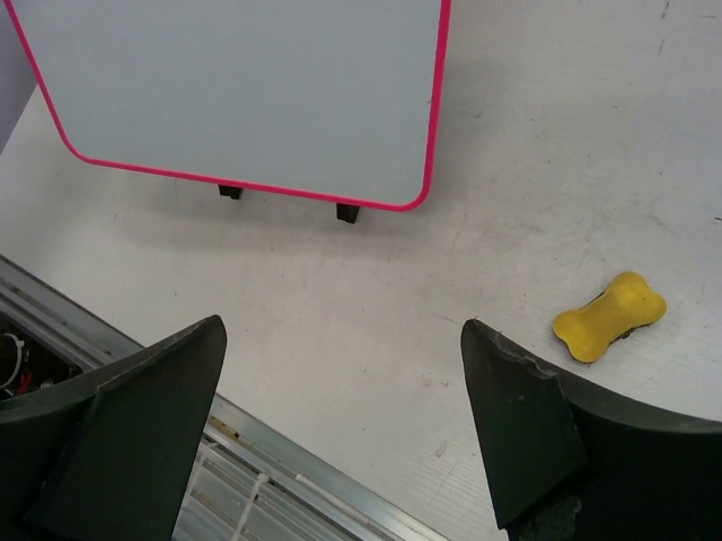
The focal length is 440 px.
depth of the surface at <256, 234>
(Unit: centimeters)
47.1 centimeters.
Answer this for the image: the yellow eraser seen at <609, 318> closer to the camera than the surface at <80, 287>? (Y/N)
Y.
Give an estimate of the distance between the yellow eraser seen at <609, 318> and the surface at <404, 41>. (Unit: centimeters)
23.7 centimeters.
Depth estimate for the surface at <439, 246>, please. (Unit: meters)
0.394 meters.
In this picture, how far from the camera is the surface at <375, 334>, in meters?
0.397 meters.
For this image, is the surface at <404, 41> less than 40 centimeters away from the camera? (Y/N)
Y.
